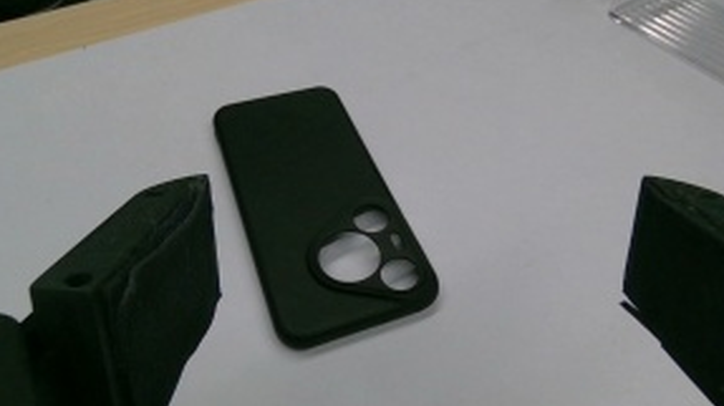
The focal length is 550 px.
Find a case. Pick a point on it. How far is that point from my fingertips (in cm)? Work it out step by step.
Where the fingertips would meet: at (437, 216), depth ~ 11.2 cm
Case: at (314, 213), depth ~ 27.6 cm
Ahead = object depth - fingertip depth = 27.6 - 11.2 = 16.4 cm
Right of the fingertips ~ -4.7 cm
Down from the fingertips ~ 0.1 cm
Distance = sqrt(ahead**2 + right**2 + down**2) = sqrt(16.4**2 + (-4.7)**2 + 0.1**2) = 17.1 cm
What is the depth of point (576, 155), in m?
0.33
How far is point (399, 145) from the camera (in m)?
0.33
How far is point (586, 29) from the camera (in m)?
0.42
